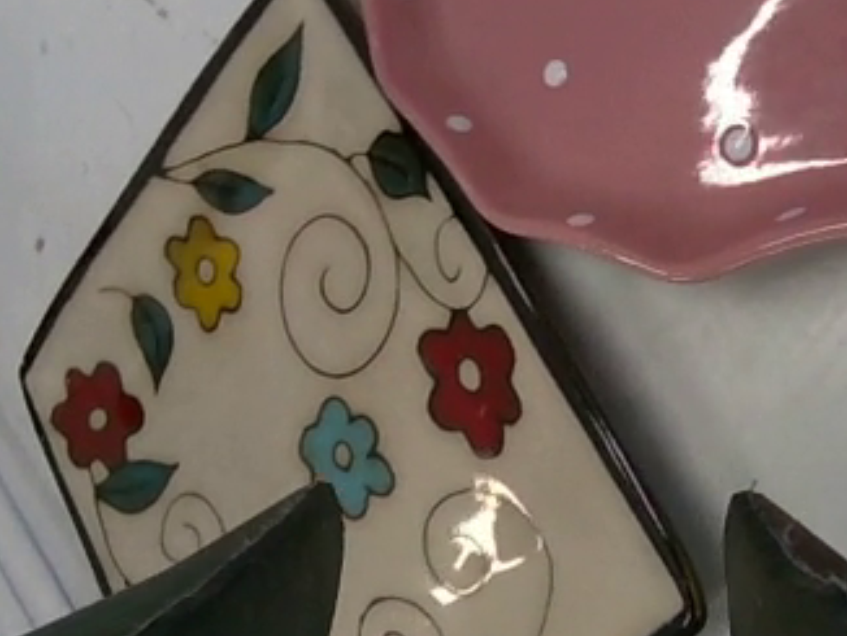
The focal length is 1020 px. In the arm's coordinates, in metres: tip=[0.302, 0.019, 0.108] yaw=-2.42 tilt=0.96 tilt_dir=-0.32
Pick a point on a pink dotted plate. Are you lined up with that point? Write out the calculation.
Pink dotted plate: at (710, 19)
Where the gripper would land if it went straight down: (799, 446)
Error right in the image ≈ -0.018 m
Error up in the image ≈ 0.092 m
Image right, in the arm's axes = (cos(yaw), sin(yaw)) = (cos(-2.42), sin(-2.42)) = (-0.751, -0.661)
Image up, in the arm's axes = (-sin(yaw), cos(yaw)) = (0.661, -0.751)
Move = error right × image right + error up × image up = -0.018 × (-0.751, -0.661) + 0.092 × (0.661, -0.751) = (0.074, -0.057) m
New position = tip + move = (0.302, 0.019) + (0.074, -0.057) = (0.376, -0.038) m
Length of the move = √(0.074² + (-0.057)²) = 0.093 m
Lined up (within 0.02 m)? 0.093 ≥ 0.02, so no
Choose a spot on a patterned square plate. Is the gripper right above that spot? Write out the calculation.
Patterned square plate: at (289, 312)
Where the gripper would land if it went straight down: (799, 446)
Error right in the image ≈ -0.156 m
Error up in the image ≈ 0.028 m
Image right, in the arm's axes = (cos(yaw), sin(yaw)) = (cos(-2.42), sin(-2.42)) = (-0.751, -0.661)
Image up, in the arm's axes = (-sin(yaw), cos(yaw)) = (0.661, -0.751)
Move = error right × image right + error up × image up = -0.156 × (-0.751, -0.661) + 0.028 × (0.661, -0.751) = (0.136, 0.082) m
New position = tip + move = (0.302, 0.019) + (0.136, 0.082) = (0.438, 0.101) m
Length of the move = √(0.136² + 0.082²) = 0.159 m
Lined up (within 0.02 m)? 0.159 ≥ 0.02, so no
